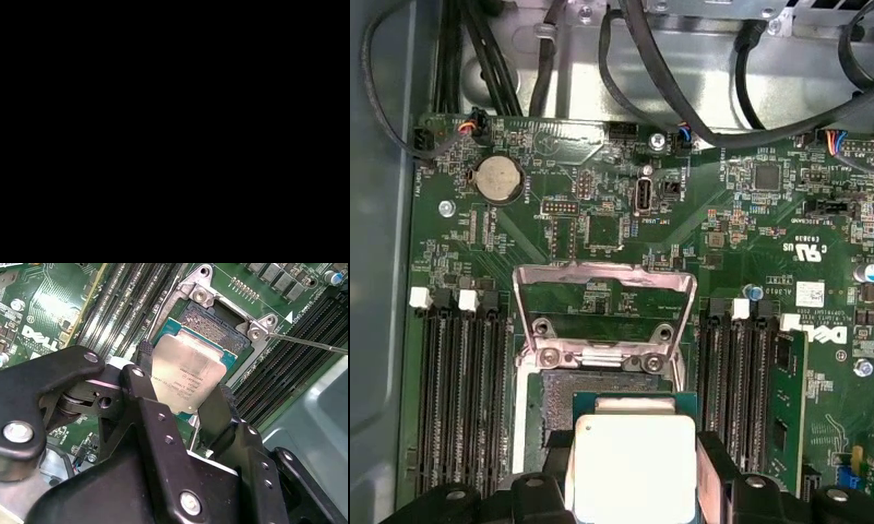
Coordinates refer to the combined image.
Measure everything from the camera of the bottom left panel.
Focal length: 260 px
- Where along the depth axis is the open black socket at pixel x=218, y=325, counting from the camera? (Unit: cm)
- 18 cm
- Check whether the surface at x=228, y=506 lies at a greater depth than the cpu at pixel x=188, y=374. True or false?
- False
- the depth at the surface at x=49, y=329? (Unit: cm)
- 18 cm
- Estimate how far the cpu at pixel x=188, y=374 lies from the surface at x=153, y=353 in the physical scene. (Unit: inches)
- 1 in
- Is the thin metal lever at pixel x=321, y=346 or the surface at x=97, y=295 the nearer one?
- The thin metal lever at pixel x=321, y=346
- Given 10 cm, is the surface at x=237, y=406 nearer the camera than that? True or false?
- False
